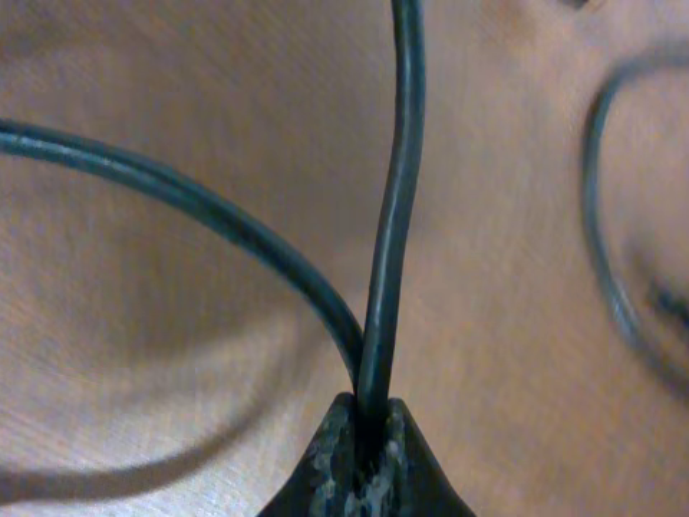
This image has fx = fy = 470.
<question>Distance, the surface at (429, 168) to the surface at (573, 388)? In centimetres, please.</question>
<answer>10.6</answer>
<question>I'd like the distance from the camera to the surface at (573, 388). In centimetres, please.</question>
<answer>18.1</answer>
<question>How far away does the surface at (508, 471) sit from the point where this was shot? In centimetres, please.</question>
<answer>16.8</answer>
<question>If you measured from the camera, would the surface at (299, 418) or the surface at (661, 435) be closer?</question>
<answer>surface at (299, 418)</answer>
